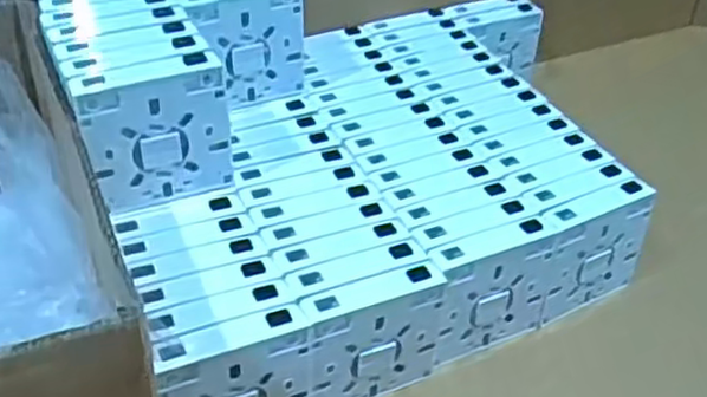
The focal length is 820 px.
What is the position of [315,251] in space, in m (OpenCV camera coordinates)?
(-0.023, 0.031, 0.484)

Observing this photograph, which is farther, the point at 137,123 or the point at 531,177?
the point at 531,177

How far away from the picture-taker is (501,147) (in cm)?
57.9

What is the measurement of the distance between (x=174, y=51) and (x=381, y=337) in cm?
20.7

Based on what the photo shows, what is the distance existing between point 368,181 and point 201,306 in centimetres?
15.2

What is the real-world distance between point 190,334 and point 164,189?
0.383ft

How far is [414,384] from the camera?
1.674ft

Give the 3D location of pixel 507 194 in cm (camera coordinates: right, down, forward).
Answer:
(10.1, -0.3, 53.4)

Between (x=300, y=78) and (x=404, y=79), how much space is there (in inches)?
3.28

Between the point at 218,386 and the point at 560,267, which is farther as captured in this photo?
the point at 560,267

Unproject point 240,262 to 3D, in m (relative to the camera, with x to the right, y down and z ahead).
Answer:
(-0.065, 0.037, 0.472)

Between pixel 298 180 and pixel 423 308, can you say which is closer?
pixel 423 308

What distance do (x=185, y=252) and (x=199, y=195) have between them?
53 mm

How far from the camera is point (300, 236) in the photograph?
0.495 metres

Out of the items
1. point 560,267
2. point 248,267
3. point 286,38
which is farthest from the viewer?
point 286,38

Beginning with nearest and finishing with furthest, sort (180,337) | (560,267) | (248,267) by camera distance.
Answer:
(180,337)
(248,267)
(560,267)

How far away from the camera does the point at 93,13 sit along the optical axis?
52.1cm

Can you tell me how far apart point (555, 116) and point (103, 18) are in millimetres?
325

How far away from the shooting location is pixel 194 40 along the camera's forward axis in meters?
0.495

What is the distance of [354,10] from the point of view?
0.710 metres

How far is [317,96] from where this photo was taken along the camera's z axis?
2.040ft

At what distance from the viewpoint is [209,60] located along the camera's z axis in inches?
18.69

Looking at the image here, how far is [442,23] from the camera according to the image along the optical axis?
725mm
